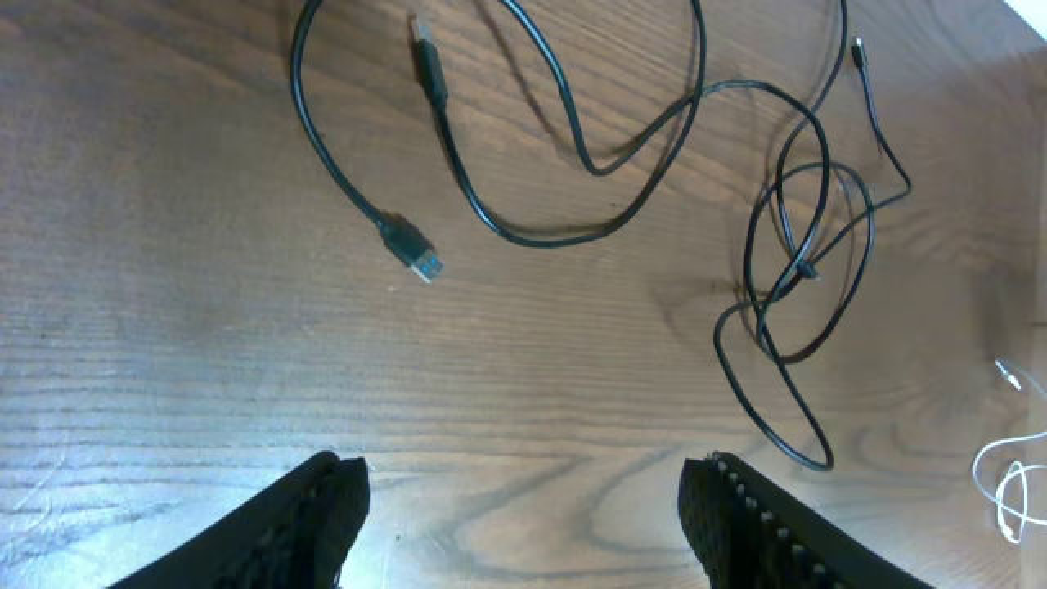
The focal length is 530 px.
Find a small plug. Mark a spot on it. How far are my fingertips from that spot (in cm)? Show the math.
Where the fingertips would meet: pixel (522, 483), depth ≈ 9.5 cm
Small plug: pixel (409, 244), depth ≈ 26.6 cm
Ahead = object depth − fingertip depth = 26.6 − 9.5 = 17.1 cm
Right of the fingertips ≈ -5.8 cm
Down from the fingertips ≈ -5.9 cm
Total distance = √(ahead² + right² + down²) = √(17.1² + (-5.8)² + (-5.9)²) = 19.0 cm
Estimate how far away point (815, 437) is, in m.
0.48
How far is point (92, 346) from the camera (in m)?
0.21
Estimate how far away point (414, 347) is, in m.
0.28
